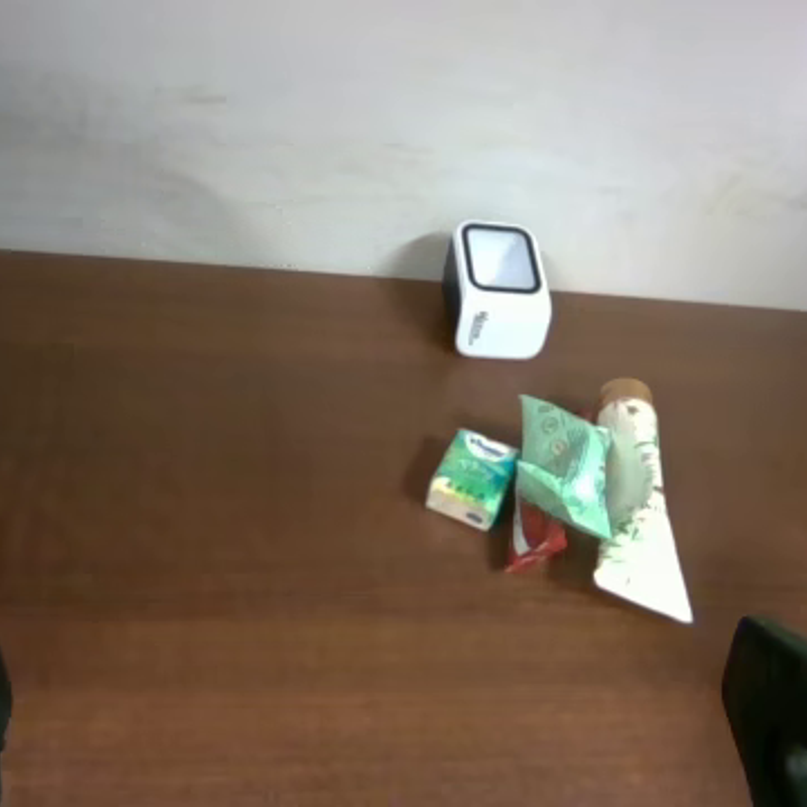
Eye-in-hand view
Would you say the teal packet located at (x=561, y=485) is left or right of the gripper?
Right, that's it.
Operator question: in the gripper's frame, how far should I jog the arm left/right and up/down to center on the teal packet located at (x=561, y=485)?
The gripper should go 0.132m to the right and 0.200m down.
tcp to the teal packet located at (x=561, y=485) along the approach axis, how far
0.359m ahead.
